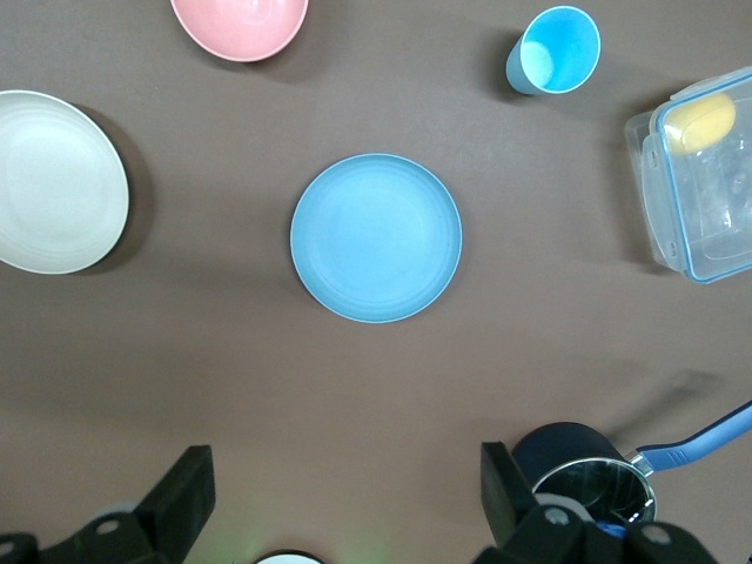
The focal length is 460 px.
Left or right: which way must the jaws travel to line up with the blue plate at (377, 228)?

right

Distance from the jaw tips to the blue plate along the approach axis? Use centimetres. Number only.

39.6

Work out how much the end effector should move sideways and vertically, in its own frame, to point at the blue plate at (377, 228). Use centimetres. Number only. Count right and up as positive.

1.3, 8.1

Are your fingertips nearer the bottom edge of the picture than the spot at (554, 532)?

no

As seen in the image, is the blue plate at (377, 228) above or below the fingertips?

above

